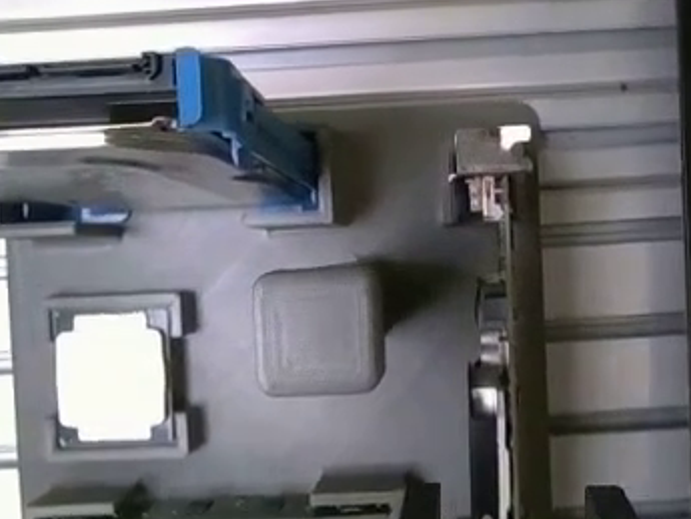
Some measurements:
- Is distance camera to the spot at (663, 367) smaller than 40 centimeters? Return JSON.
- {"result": true}
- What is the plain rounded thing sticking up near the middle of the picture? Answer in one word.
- Block
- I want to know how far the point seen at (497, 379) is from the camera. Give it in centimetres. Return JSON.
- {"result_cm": 24.5}
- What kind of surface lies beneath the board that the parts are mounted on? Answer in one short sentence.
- It is a pale, metallic-looking surface with long parallel grooves.
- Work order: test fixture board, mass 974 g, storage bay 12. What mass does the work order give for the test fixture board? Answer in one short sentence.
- The work order gives a mass of 974 g.
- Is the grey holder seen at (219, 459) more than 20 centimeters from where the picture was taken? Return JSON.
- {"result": true}
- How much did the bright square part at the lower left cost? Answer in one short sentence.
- The photo can't show what that part cost.
